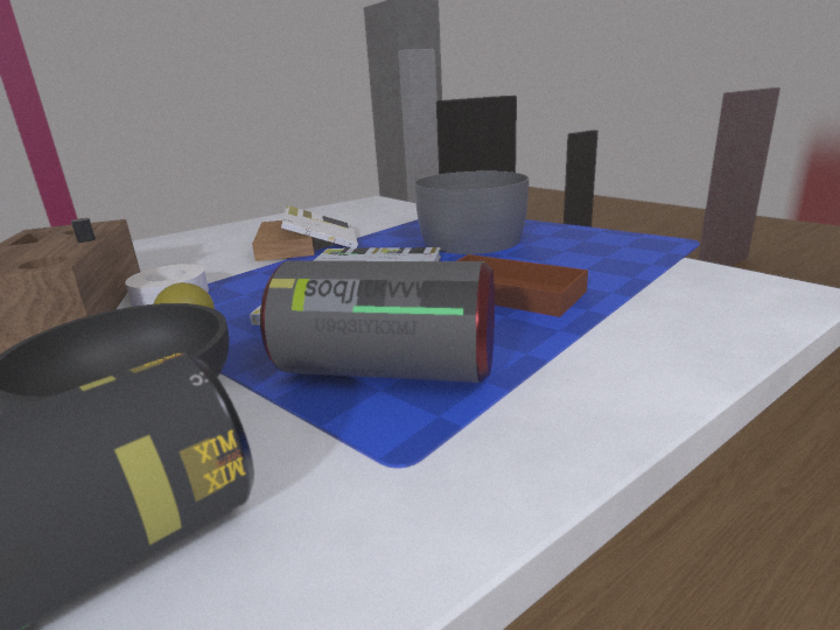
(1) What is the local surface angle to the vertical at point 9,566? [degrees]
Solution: 10°
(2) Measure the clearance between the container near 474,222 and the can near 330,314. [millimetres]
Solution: 200 millimeters
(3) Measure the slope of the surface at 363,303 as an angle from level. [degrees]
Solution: 53°
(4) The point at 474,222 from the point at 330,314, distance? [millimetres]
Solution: 268 millimeters
